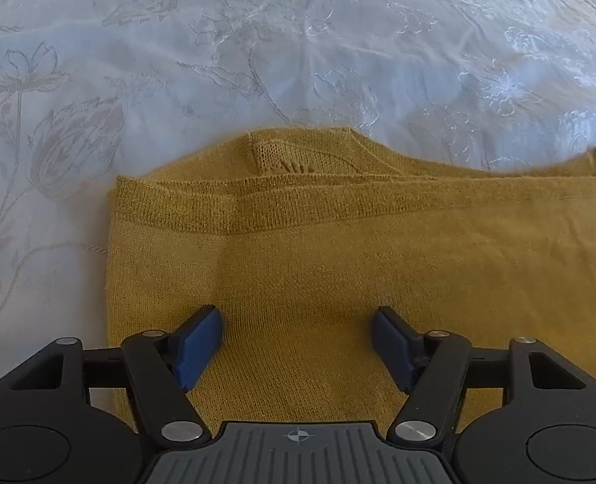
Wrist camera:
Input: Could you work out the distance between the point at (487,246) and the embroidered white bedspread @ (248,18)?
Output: 209 millimeters
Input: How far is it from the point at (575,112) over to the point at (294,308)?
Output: 275 millimeters
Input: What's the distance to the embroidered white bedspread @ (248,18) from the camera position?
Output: 238 millimeters
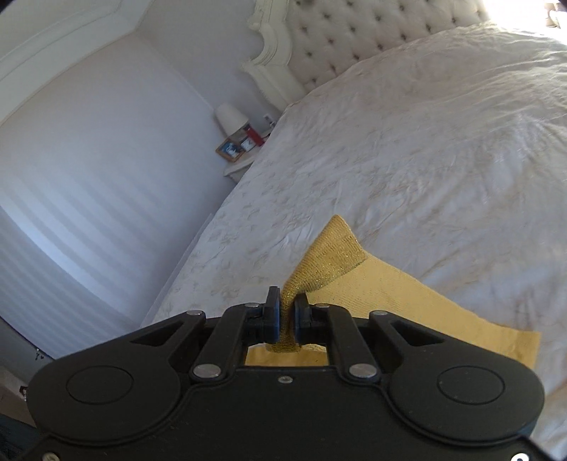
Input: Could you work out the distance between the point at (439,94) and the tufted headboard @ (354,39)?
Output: 729 millimeters
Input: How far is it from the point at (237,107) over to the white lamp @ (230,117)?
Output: 162 millimeters
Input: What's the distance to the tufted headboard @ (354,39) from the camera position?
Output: 1141 millimeters
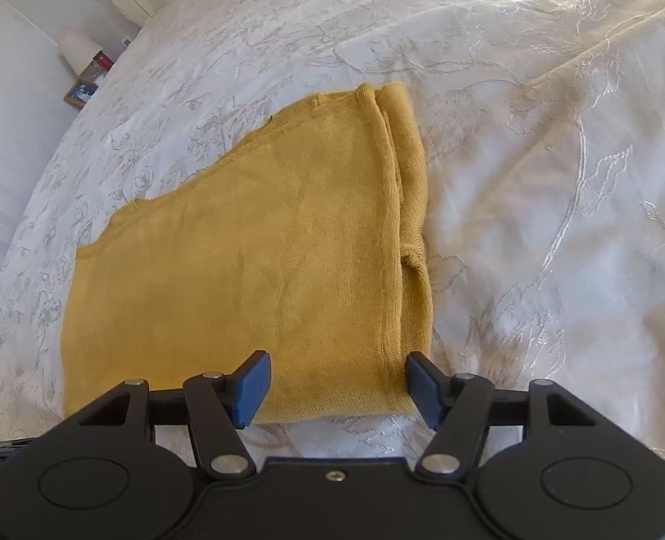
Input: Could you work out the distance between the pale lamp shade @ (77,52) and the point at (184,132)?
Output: 1729 millimeters
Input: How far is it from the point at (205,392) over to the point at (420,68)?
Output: 272 millimeters
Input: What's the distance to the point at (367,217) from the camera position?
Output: 205 millimeters
